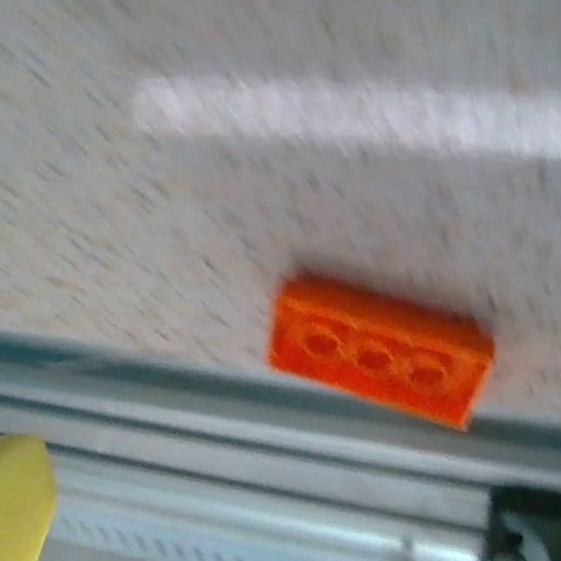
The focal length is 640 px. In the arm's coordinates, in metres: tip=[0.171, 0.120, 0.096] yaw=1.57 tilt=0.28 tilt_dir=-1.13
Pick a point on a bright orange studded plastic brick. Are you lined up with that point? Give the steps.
Bright orange studded plastic brick: at (398, 353)
Spot straight below the gripper: (426, 185)
Gap right in the picture ≈ -0.003 m
Gap up in the picture ≈ -0.051 m
Picture right, in the arm's axes = (cos(yaw), sin(yaw)) = (cos(1.57), sin(1.57)) = (0.001, 1.000)
Picture up, in the arm's axes = (-sin(yaw), cos(yaw)) = (-1.000, 0.001)
Move = gap right × picture right + gap up × picture up = -0.003 × (0.001, 1.000) + (-0.051) × (-1.000, 0.001) = (0.051, -0.003) m
New position = tip + move = (0.171, 0.120) + (0.051, -0.003) = (0.222, 0.117) m
Distance to move = √(0.051² + (-0.003)²) = 0.051 m
Lined up (within 0.02 m)? 0.051 ≥ 0.02, so no
